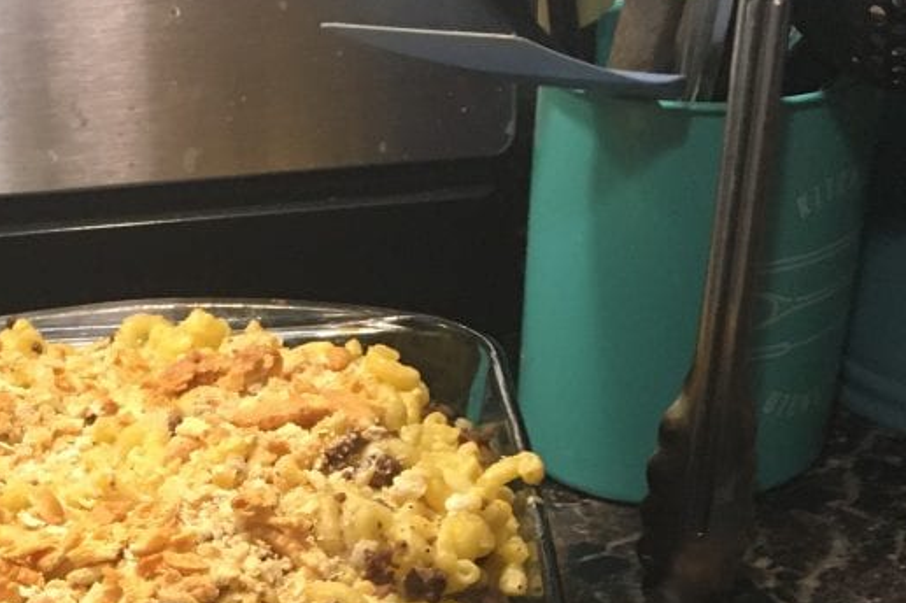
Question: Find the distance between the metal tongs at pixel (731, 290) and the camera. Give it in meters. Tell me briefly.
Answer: I'd say 0.714 meters.

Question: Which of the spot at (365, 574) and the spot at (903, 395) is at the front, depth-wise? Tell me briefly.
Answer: The spot at (365, 574).

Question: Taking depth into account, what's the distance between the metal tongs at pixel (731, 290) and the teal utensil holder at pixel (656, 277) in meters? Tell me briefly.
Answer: Around 0.054 meters, point to point.

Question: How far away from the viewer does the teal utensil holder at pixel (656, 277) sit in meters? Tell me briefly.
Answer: Close to 0.766 meters.

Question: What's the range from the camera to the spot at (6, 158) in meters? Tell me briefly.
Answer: Roughly 0.846 meters.

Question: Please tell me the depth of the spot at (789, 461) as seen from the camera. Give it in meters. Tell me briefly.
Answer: The camera is 0.816 meters from the spot at (789, 461).

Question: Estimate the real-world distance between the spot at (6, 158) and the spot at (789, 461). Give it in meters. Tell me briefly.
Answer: Best guess: 0.276 meters.

